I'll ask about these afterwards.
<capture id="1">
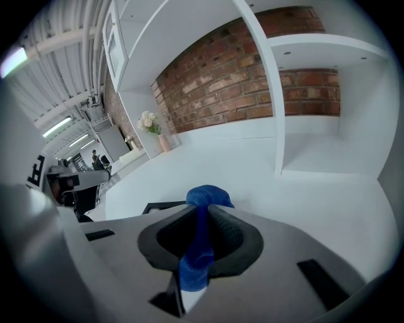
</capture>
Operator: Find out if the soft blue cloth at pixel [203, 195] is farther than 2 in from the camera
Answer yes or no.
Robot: Yes.
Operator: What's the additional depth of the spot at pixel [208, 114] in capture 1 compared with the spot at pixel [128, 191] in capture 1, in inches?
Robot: 8.0 in.
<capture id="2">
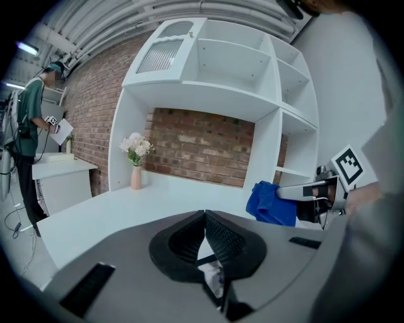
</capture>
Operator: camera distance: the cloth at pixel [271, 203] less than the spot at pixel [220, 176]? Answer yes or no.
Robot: Yes.
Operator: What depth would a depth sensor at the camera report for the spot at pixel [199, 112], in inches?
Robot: 23.7 in.
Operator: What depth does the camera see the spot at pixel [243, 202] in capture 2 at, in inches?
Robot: 20.5 in.
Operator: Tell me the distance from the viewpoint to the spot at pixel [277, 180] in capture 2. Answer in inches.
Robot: 24.2 in.
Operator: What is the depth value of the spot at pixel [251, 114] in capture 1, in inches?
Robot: 16.2 in.
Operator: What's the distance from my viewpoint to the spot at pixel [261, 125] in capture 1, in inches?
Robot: 13.4 in.
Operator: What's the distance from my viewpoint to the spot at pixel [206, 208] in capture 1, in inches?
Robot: 4.1 in.
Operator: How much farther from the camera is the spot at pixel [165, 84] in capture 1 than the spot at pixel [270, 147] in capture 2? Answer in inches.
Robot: 8.3 in.
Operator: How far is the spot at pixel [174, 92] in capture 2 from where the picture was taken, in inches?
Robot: 14.2 in.
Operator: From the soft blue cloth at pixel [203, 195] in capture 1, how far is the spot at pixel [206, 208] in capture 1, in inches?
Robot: 0.6 in.
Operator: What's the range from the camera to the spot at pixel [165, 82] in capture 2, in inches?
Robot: 11.6 in.
